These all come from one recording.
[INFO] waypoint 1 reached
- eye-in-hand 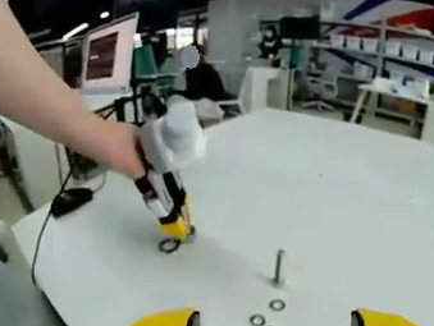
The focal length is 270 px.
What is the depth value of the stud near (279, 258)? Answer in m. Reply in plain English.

The stud near (279, 258) sits about 0.31 m away.

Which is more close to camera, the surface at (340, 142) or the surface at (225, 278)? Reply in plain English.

The surface at (225, 278) sits closer.

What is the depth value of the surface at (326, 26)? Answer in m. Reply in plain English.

Estimated at 4.96 m.

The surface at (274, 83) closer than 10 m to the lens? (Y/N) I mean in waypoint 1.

Y.

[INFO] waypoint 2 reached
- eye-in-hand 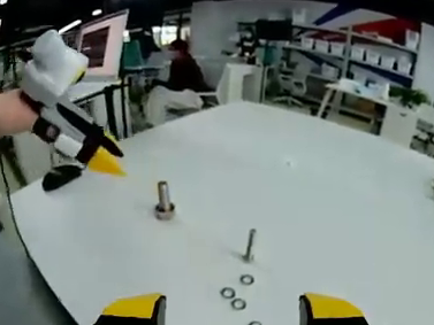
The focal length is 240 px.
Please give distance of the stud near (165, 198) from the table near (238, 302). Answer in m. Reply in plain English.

0.21 m or so.

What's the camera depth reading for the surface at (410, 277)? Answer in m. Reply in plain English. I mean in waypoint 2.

About 0.28 m.

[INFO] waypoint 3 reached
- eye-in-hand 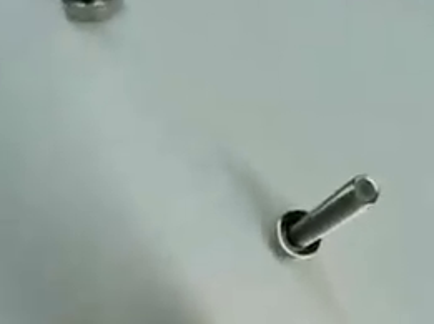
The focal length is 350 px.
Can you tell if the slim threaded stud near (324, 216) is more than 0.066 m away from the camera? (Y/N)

Y.

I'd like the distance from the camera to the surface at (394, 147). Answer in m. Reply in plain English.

Its depth is about 0.17 m.

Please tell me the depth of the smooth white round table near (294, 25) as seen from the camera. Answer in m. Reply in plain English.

Roughly 0.20 m from the viewpoint.

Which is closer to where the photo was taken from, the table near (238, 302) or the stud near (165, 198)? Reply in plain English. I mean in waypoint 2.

The table is the nearer one.

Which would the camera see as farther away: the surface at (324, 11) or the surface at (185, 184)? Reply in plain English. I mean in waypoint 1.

That's the surface at (324, 11).

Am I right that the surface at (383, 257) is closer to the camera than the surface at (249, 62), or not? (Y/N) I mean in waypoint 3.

Y.

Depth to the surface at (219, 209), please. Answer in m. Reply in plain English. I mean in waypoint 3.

Somewhere near 0.14 m.

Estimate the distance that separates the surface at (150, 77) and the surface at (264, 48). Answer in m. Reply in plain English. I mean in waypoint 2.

Around 2.38 m, point to point.

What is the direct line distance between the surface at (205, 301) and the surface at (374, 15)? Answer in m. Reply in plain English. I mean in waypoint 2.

Just about 6.06 m.

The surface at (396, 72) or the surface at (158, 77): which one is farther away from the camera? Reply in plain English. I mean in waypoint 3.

Looks like the surface at (396, 72).

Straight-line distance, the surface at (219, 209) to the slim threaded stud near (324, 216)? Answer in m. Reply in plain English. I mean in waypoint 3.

About 0.05 m.

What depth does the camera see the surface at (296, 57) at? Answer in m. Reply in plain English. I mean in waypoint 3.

That's 0.19 m.

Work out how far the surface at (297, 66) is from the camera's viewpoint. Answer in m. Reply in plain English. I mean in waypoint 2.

Roughly 5.24 m from the viewpoint.

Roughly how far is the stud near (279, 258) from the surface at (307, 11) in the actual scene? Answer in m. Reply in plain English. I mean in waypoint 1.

My estimate is 6.11 m.

